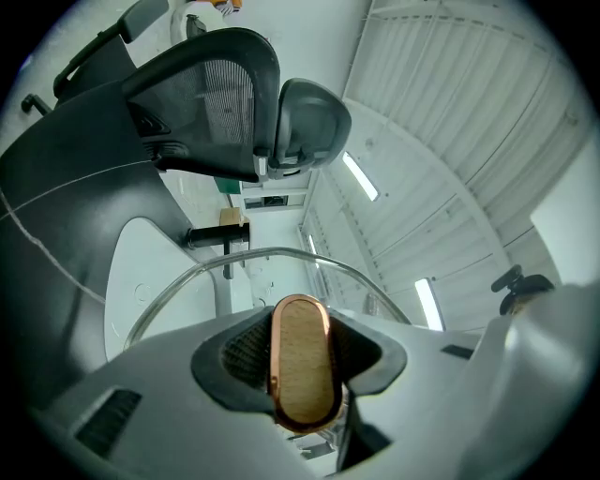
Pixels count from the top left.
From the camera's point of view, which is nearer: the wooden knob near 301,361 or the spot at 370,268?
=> The wooden knob near 301,361.
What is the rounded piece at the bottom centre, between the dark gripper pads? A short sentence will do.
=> It is an oval wooden piece with a shiny copper-coloured rim.
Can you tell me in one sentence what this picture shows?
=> A wide-angle, tilted view from a gripper shows an indoor room with a mesh-backed office chair, a dark table and a white ceiling with lights.
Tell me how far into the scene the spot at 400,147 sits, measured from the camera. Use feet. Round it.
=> ~5 feet.
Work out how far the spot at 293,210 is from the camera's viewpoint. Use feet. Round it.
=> ~16 feet.
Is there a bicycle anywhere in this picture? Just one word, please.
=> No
